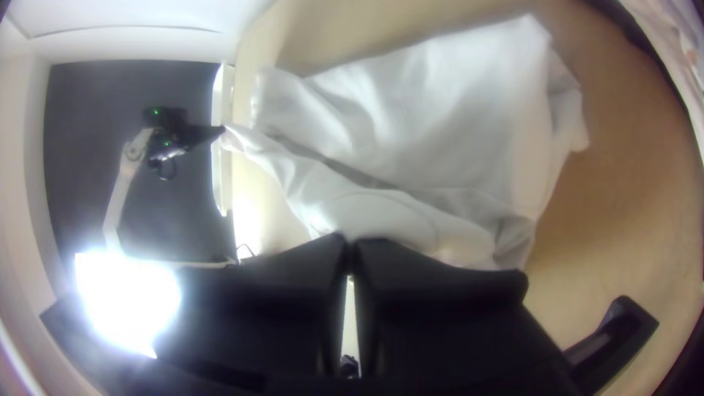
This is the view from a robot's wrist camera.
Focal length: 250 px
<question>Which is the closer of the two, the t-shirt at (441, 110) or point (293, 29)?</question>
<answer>The t-shirt at (441, 110).</answer>
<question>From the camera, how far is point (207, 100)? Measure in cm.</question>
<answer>149 centimetres.</answer>
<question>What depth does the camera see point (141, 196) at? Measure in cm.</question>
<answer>122 centimetres.</answer>
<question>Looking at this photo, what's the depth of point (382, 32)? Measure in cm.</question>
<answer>27 centimetres.</answer>
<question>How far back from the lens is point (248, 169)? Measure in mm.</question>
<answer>621 millimetres.</answer>
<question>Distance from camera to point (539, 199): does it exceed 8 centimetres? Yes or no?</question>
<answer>Yes.</answer>
